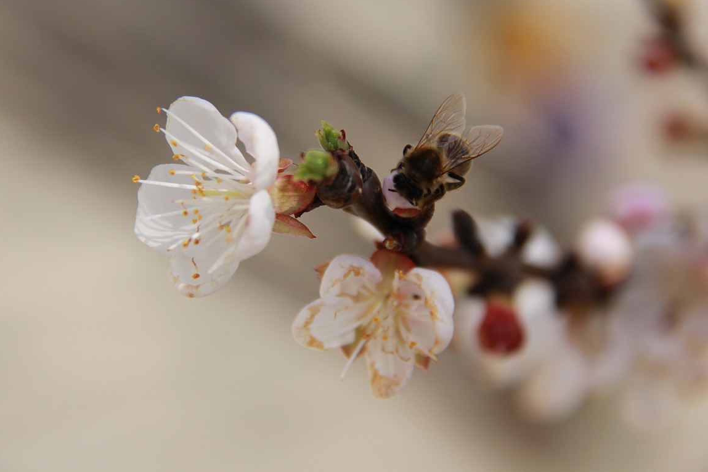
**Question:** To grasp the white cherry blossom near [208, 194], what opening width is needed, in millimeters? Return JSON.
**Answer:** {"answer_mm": 21}

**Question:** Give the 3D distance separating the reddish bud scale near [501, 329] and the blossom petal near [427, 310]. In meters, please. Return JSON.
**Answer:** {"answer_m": 0.023}

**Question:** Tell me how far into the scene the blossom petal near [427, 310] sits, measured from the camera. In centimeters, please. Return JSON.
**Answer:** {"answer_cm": 9.2}

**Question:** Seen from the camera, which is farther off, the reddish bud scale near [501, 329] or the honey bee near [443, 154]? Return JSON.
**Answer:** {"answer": "reddish bud scale"}

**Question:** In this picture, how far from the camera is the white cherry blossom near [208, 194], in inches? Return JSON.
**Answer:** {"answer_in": 3.9}

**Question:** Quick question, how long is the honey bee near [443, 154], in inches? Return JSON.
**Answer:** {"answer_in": 0.5}

